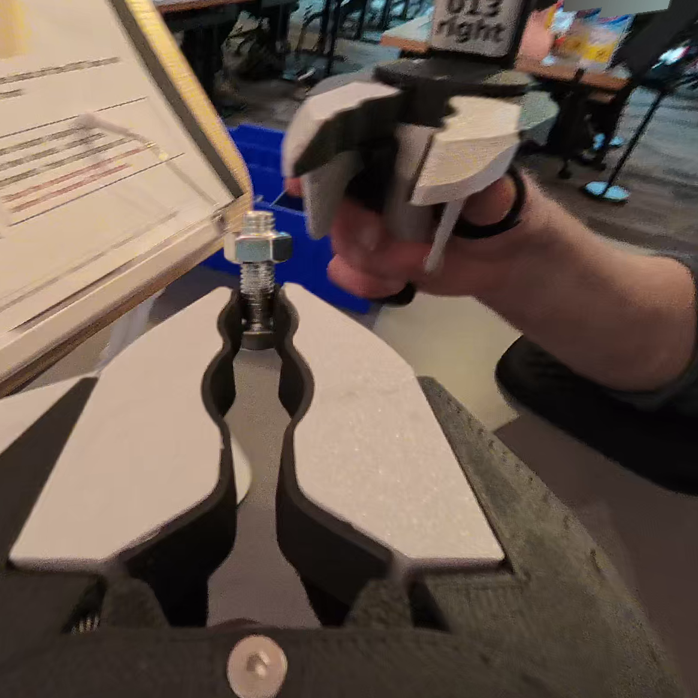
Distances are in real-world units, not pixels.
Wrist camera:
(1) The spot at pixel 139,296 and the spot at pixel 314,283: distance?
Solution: They're about 289 mm apart.
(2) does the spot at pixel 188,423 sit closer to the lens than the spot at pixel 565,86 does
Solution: yes
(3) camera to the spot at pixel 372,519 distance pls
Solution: The depth is 70 mm.
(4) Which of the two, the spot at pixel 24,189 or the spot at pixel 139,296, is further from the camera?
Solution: Looks like the spot at pixel 139,296.
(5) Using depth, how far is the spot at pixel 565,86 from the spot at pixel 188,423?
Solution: Straight line: 1894 mm.
